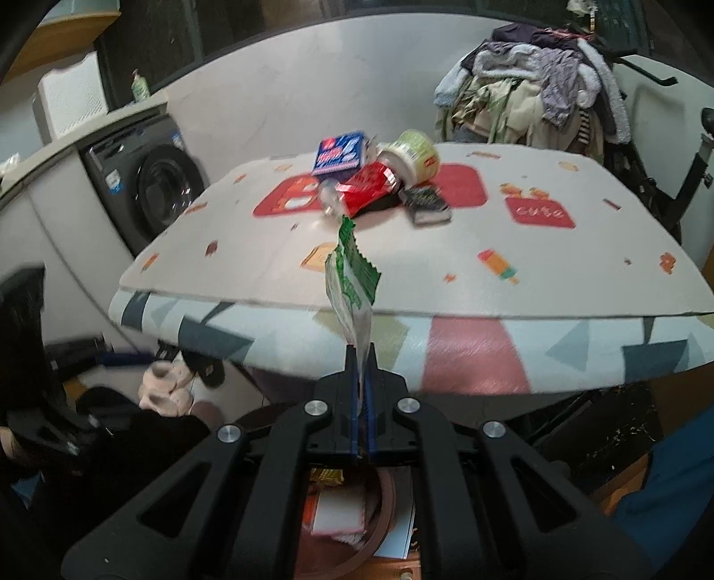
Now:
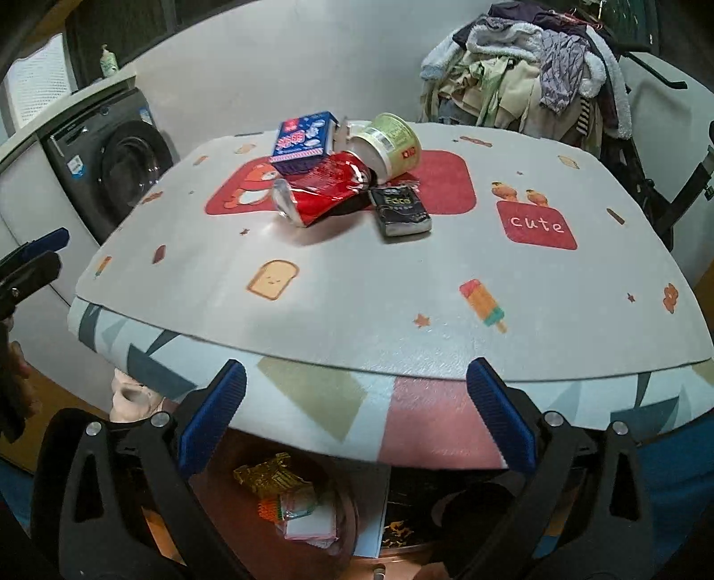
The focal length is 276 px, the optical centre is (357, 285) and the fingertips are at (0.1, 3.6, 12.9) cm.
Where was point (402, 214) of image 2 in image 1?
[427, 206]
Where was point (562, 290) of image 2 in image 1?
[563, 255]
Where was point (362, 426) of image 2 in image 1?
[407, 356]
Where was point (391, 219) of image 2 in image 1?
[419, 210]
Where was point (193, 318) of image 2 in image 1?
[250, 290]
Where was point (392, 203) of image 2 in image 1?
[418, 199]
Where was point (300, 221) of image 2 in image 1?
[345, 214]
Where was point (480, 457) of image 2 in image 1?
[510, 380]
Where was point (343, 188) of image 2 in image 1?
[379, 188]
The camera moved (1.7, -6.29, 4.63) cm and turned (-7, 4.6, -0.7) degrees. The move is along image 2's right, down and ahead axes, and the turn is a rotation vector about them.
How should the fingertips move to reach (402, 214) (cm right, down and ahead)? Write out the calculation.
Same point in image 1: (427, 206)
Lens distortion: too large to triangulate
Estimated depth ~ 25.7 cm
Right of the camera ~ 4.4 cm
Down from the camera ~ -6.9 cm
From the fingertips = (right, down, depth) - fingertips = (4.4, -6.9, 25.7) - (0.1, 3.6, 12.9) = (4.3, -10.5, 12.8) cm
Is that point where the fingertips would close? no
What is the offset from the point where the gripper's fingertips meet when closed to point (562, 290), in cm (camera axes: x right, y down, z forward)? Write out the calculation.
Same point in image 1: (563, 255)
Lens distortion: too large to triangulate
Estimated depth ~ 20.0 cm
Right of the camera ~ 18.7 cm
Down from the camera ~ 0.4 cm
From the fingertips = (right, down, depth) - fingertips = (18.7, 0.4, 20.0) - (0.1, 3.6, 12.9) = (18.6, -3.2, 7.1) cm
Is that point where the fingertips would close? no
